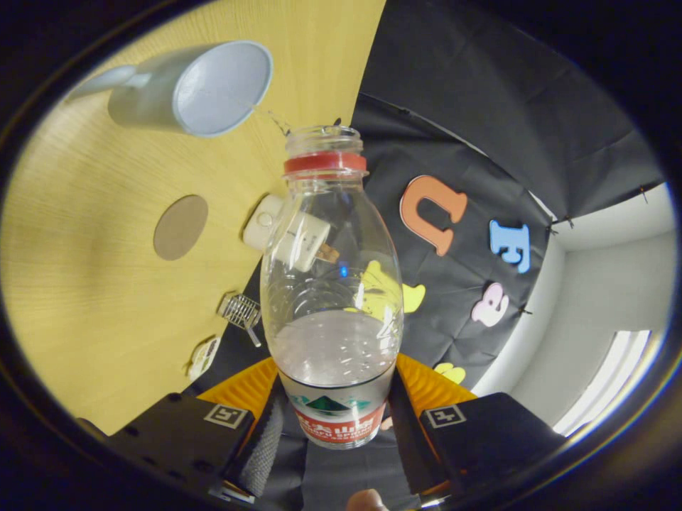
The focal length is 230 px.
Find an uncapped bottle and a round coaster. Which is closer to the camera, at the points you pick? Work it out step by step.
Uncapped bottle: pixel (332, 284), depth ≈ 8.3 cm
Round coaster: pixel (180, 226), depth ≈ 25.4 cm
Depths: 8.3 < 25.4
Answer: uncapped bottle
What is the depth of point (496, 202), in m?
1.01
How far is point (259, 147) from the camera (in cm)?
32.8
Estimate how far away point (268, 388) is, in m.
0.10
